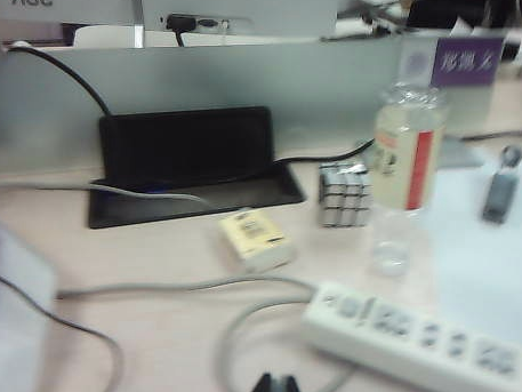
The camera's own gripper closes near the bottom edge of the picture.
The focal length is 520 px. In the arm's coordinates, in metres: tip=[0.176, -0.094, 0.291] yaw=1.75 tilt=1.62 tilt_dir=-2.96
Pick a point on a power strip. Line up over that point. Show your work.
Power strip: pixel (422, 342)
Spot straight below the gripper: below the image
Error right in the image ≈ 0.089 m
Error up in the image ≈ 0.256 m
Image right, in the arm's axes = (cos(yaw), sin(yaw)) = (cos(1.75), sin(1.75)) = (-0.178, 0.984)
Image up, in the arm's axes = (-sin(yaw), cos(yaw)) = (-0.984, -0.178)
Move = error right × image right + error up × image up = 0.089 × (-0.178, 0.984) + 0.256 × (-0.984, -0.178) = (-0.268, 0.042) m
Target = tip + move = (0.176, -0.094) + (-0.268, 0.042) = (-0.092, -0.052) m
Length of the move = √((-0.268)² + 0.042²) = 0.271 m
Lined up already (within 0.02 m)? 0.271 ≥ 0.02, so no
